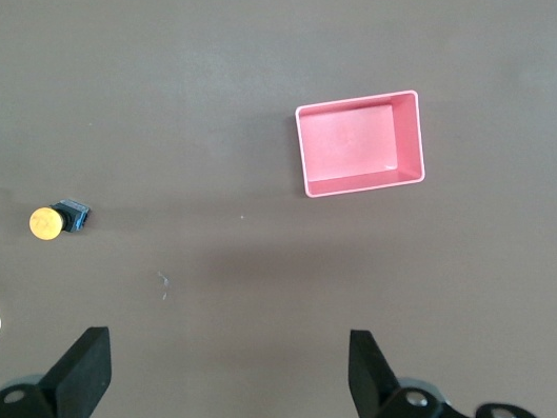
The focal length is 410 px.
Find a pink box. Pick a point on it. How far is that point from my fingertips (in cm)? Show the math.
Where the fingertips would meet: at (233, 340), depth ~ 16.4 cm
Pink box: at (363, 186), depth ~ 50.1 cm
Forward = object depth - fingertip depth = 50.1 - 16.4 = 33.7 cm
Right of the fingertips ~ 13.8 cm
Down from the fingertips ~ -6.6 cm
Total distance = sqrt(forward**2 + right**2 + down**2) = sqrt(33.7**2 + 13.8**2 + (-6.6)**2) = 37.0 cm
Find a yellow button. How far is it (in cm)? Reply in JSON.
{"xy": [46, 221], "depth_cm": 48.1}
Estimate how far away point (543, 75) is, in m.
0.537
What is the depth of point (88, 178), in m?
0.553
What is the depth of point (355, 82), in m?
0.538
